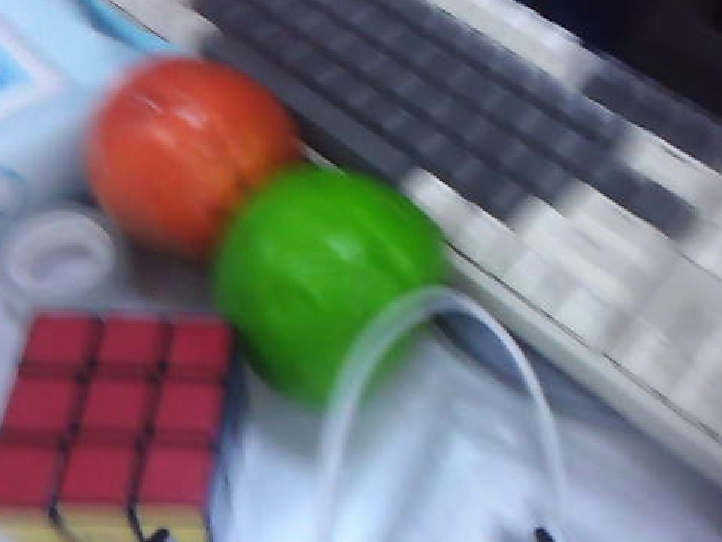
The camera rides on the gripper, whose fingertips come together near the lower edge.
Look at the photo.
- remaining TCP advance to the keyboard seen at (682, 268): 16.7 cm
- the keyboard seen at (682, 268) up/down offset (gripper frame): 5.4 cm down
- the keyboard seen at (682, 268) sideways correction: 10.9 cm right
